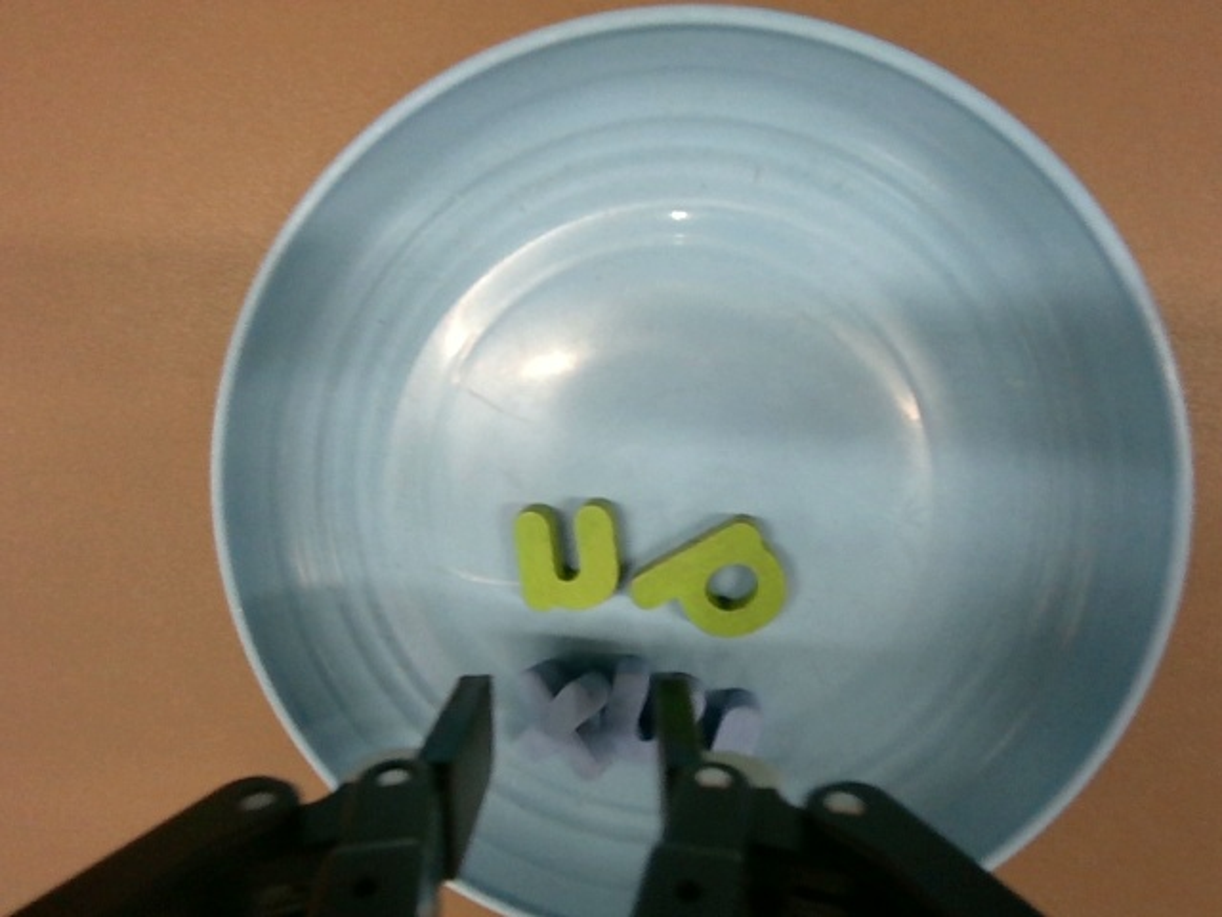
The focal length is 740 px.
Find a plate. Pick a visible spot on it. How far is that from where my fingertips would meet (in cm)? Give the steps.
Where the fingertips would meet: pixel (570, 746), depth ≈ 16.4 cm
Plate: pixel (707, 249), depth ≈ 16.2 cm
Forward = object depth - fingertip depth = 16.2 - 16.4 = -0.2 cm
Right of the fingertips ≈ 3.0 cm
Down from the fingertips ≈ -11.0 cm
Straight-line distance = sqrt(forward^2 + right^2 + down^2) = sqrt((-0.2)^2 + 3.0^2 + (-11.0)^2) = 11.4 cm
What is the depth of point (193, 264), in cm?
18.2
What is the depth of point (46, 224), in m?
0.184
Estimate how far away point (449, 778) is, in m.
0.124
